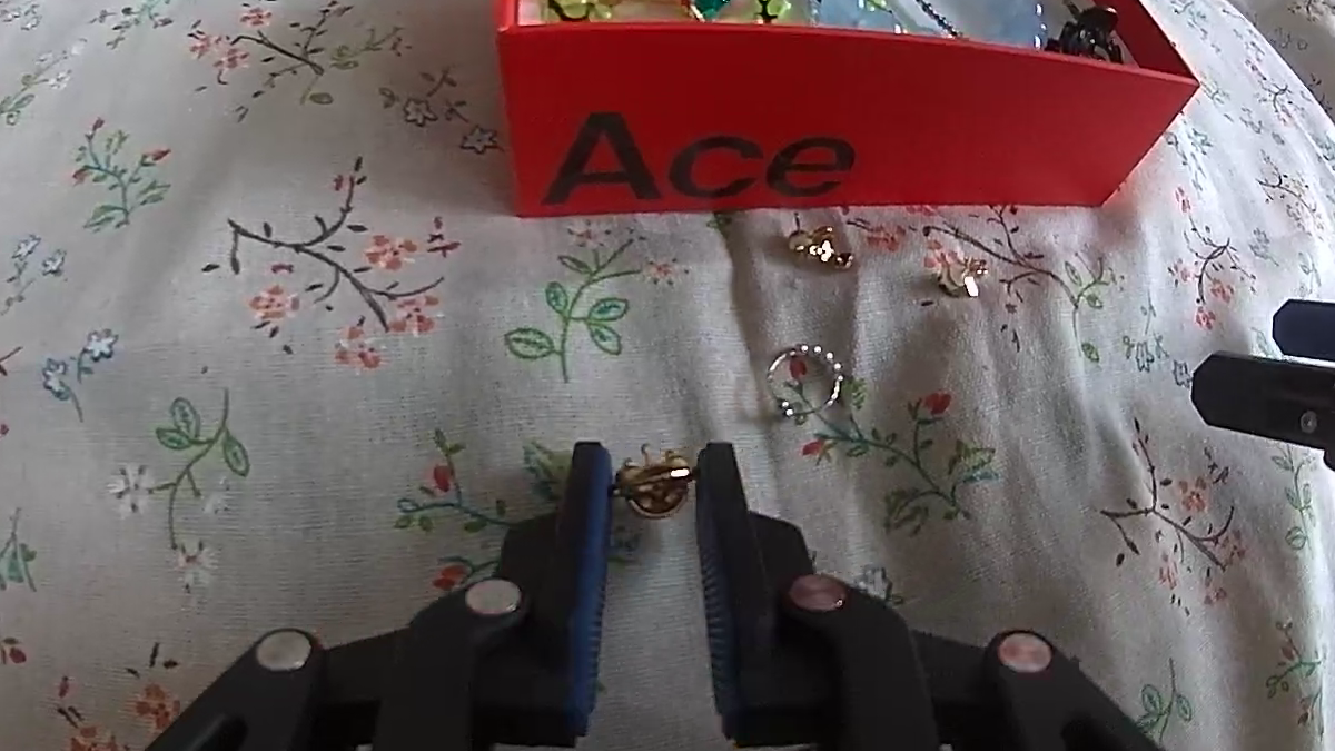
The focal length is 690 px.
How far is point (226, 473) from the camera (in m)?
0.114
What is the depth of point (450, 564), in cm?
11.5
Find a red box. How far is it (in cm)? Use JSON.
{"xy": [791, 151], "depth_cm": 15.0}
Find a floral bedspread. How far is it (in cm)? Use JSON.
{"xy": [235, 218], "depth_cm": 14.1}
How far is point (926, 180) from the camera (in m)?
0.163
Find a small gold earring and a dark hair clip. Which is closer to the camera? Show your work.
Small gold earring: pixel (654, 485), depth ≈ 12.2 cm
Dark hair clip: pixel (1086, 29), depth ≈ 14.4 cm
Compare the depths: 12.2 < 14.4
Closer to the camera: small gold earring
